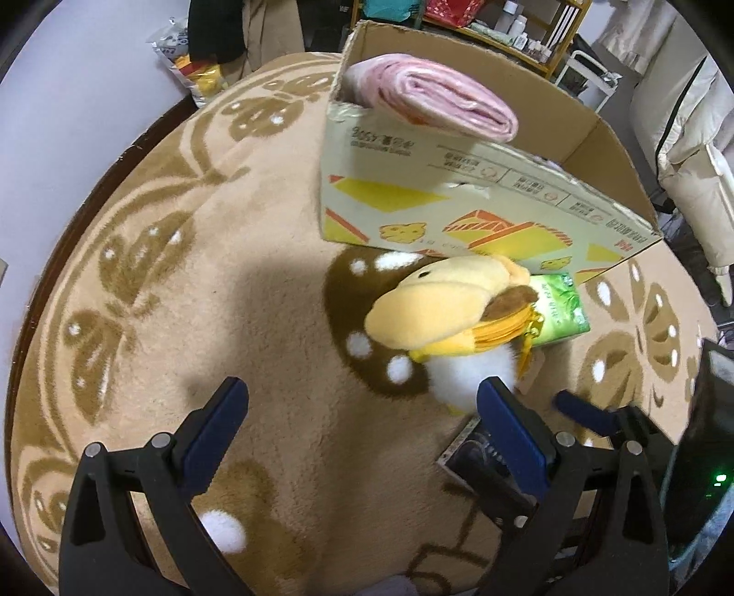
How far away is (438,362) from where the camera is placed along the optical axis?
0.491 ft

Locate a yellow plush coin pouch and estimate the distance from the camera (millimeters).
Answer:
[441, 303], 119 millimeters

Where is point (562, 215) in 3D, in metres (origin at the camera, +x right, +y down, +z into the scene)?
(0.114, -0.048, 0.128)

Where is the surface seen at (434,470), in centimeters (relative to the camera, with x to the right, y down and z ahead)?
(4.6, 11.2, 15.7)

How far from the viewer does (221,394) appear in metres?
0.090

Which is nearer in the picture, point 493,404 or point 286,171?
point 493,404

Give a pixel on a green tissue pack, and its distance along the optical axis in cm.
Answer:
(560, 307), 17.2 cm

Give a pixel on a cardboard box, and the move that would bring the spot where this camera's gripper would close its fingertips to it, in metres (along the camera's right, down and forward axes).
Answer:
(459, 202), offset (0.051, -0.086, 0.006)

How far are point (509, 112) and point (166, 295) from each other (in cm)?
21.8

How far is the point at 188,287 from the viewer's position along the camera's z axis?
17.1cm

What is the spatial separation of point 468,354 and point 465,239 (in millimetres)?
79

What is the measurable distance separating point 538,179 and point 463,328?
8.0cm

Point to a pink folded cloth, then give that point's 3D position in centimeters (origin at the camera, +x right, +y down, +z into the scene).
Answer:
(436, 99), at (2.0, -5.4, 6.1)

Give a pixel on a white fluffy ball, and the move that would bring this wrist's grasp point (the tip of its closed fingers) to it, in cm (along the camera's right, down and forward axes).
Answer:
[464,372], offset (5.5, 0.4, 1.3)

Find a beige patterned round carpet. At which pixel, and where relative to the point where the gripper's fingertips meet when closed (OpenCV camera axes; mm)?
(230, 275), offset (-90, -51, 47)

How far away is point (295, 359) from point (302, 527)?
109mm

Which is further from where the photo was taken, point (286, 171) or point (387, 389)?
point (286, 171)

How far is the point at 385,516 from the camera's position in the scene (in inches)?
5.57

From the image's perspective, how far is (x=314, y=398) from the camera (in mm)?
160

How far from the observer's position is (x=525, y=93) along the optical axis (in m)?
0.168

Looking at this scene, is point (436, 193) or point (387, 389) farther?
point (387, 389)

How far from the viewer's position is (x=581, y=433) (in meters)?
0.175

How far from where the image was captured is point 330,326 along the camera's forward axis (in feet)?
0.579
